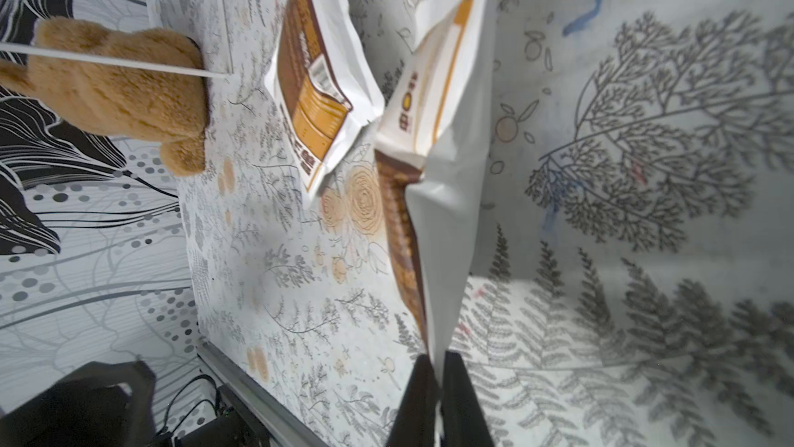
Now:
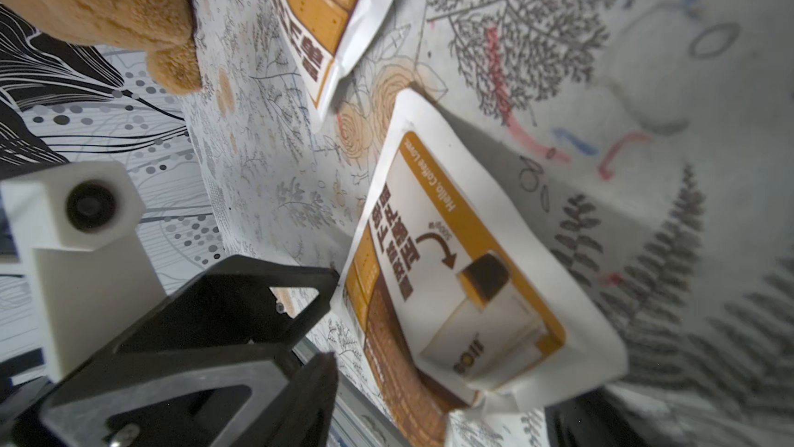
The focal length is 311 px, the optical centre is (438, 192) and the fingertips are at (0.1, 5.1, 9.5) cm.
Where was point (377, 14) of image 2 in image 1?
[349, 140]
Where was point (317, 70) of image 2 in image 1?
[310, 168]
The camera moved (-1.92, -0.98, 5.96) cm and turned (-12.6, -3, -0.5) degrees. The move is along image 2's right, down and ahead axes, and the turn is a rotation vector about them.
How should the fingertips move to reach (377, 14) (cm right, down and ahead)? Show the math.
Match in image 1: (349, 140)
Lens distortion: small, but non-square pixels can throw off triangulation
Depth by eye ~ 9.6 cm
Right of the camera ~ -1.9 cm
Down from the camera ~ -5.1 cm
From the fingertips = (right, down, depth) - fingertips = (-1.9, -5.1, 9.6) - (0.1, 5.1, 9.5) = (-2.0, -10.2, 0.1) cm
Between the fingers? no
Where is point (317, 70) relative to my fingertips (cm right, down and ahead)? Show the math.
Match in image 1: (310, 168)
Lens distortion: small, but non-square pixels can throw off triangulation
Depth by eye ~ 11.9 cm
Right of the camera ~ -4.6 cm
Down from the camera ~ -4.4 cm
From the fingertips = (right, down, depth) - fingertips = (-4.6, -4.4, 11.9) - (0.1, 5.1, 9.5) = (-4.7, -9.5, 2.4) cm
Between the fingers? no
